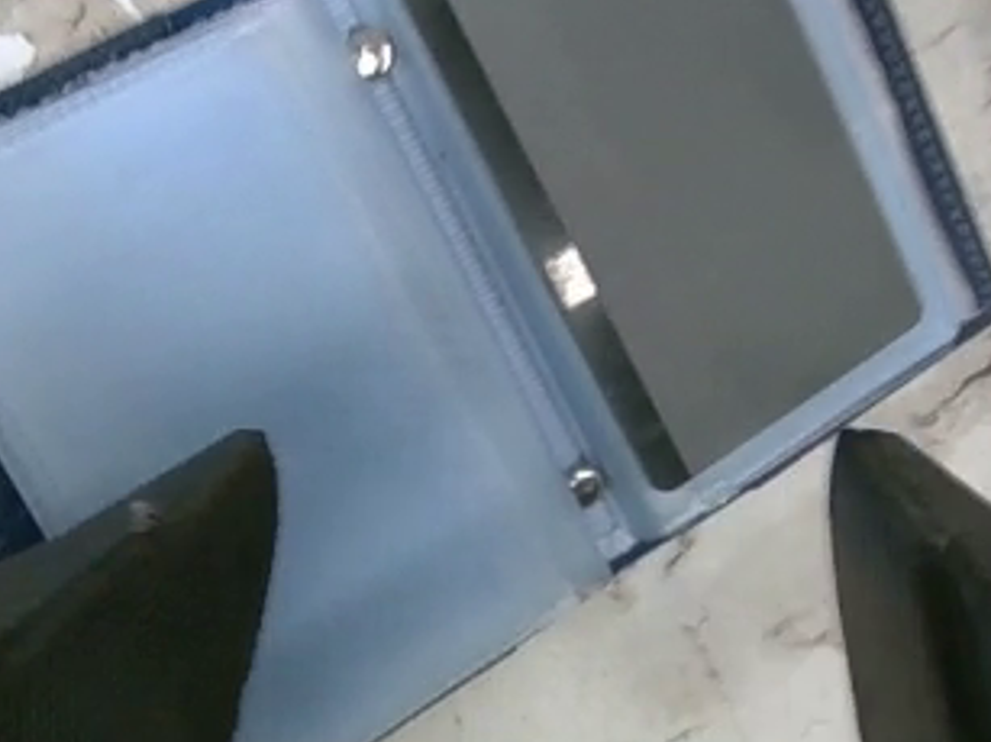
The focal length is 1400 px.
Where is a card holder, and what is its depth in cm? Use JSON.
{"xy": [489, 217], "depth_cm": 19.7}
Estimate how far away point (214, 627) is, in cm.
12.5
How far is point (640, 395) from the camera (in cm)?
21.0
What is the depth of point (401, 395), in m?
0.194
